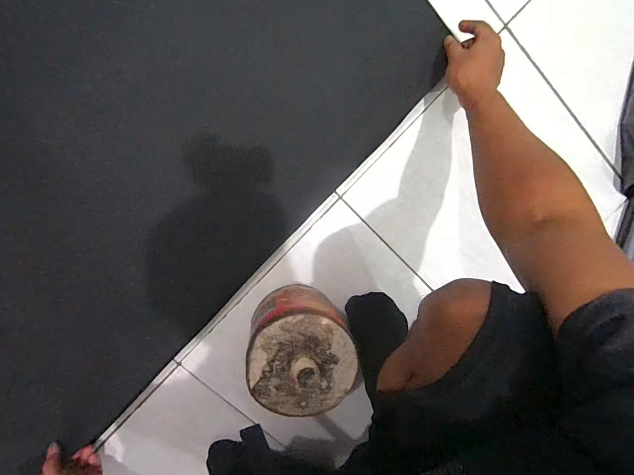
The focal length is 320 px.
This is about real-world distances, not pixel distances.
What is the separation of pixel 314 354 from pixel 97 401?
0.388m

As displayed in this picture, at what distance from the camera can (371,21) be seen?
508 mm

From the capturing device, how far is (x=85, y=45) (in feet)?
1.275

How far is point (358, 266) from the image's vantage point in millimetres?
574

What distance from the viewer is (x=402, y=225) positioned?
571 millimetres

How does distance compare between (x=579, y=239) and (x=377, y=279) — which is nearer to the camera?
(x=579, y=239)

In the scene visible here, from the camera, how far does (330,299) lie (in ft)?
1.857

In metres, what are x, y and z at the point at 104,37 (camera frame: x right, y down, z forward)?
(-0.269, -0.253, 0.404)

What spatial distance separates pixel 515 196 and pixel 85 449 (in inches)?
28.28

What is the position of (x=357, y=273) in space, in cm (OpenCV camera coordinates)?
(7.2, 6.5, 57.5)

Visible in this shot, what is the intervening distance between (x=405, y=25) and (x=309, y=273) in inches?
16.82

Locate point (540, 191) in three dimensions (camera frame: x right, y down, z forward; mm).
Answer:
(214, -45, 307)

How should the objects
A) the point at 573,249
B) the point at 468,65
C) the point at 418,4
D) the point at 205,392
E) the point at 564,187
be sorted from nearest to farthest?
the point at 573,249 < the point at 564,187 < the point at 468,65 < the point at 418,4 < the point at 205,392

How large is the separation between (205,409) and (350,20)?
0.703m

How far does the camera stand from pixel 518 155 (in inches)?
13.65

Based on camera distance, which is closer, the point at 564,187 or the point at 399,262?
the point at 564,187

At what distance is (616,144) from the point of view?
0.592 metres

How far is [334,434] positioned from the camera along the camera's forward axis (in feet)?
1.901

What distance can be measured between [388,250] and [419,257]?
0.189 ft

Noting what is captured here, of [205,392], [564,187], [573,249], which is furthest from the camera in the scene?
[205,392]

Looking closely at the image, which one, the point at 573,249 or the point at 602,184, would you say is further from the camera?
the point at 602,184

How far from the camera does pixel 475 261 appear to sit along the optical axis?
0.586 metres

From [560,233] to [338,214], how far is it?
0.331 metres
